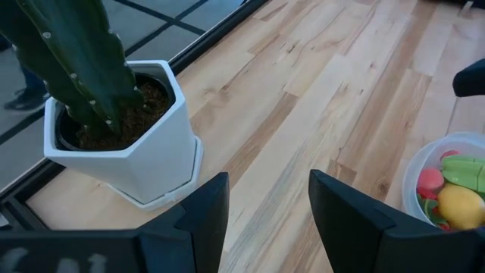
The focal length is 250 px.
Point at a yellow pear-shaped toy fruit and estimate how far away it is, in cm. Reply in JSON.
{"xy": [460, 203], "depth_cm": 27.8}
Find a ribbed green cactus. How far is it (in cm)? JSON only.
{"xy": [70, 21], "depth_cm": 16.0}
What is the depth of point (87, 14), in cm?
16.5
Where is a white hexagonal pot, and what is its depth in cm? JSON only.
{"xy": [148, 171], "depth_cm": 24.5}
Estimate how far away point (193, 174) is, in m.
0.34
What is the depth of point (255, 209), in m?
0.32
